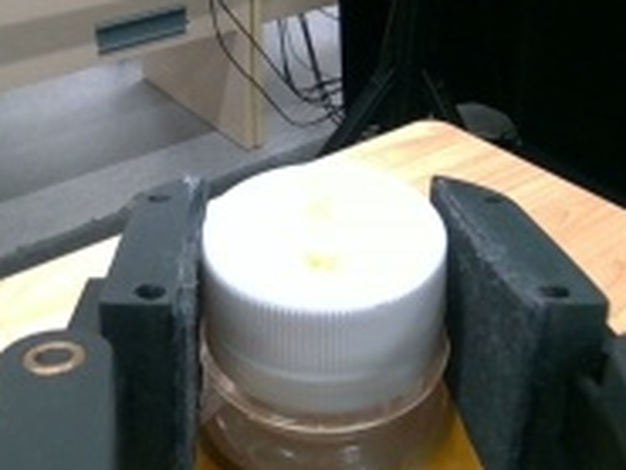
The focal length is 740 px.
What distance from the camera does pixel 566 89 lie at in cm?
161.2

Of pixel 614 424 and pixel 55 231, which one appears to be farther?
pixel 55 231

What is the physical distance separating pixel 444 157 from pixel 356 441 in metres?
0.598

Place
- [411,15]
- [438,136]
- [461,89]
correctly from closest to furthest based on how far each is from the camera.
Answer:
[438,136]
[411,15]
[461,89]

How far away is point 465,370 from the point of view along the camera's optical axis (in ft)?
0.279

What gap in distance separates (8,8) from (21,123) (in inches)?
26.23

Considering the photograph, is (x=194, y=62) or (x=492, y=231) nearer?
(x=492, y=231)

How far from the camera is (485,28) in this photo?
1.642 m

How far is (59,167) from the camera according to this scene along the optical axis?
1.767 metres

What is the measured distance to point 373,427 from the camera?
0.081 meters

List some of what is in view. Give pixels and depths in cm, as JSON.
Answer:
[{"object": "bottle", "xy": [323, 349], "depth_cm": 7.6}]

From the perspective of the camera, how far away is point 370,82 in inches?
63.22

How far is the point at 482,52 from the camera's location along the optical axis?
1.681 metres

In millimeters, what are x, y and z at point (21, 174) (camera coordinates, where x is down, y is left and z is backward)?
(-149, 713, -1733)

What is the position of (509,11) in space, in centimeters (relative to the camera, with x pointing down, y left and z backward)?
(-48.9, -42.4, -162.5)

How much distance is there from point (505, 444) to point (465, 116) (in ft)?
5.645

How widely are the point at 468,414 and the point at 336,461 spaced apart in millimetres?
16

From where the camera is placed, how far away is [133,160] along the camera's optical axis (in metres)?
1.809
